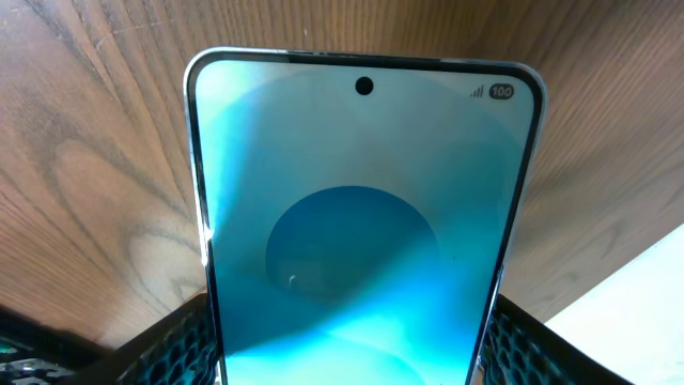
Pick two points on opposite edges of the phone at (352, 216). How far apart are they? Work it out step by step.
Actual size ≈ 7.1 cm
Edge pixels: (198, 216), (514, 216)
Size in pixels = 514 − 198 = 316 px
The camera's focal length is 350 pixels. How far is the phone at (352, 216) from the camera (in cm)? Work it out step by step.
Distance = focal length × actual size ÷ size in pixels = 350 × 7.1 ÷ 316 = 7.9 cm
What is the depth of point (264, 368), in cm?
9.4
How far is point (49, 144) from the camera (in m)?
0.19
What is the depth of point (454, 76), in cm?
6.7
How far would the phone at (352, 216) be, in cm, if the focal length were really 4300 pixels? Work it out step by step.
Distance = focal length × actual size ÷ size in pixels = 4300 × 7.1 ÷ 316 = 96.6 cm
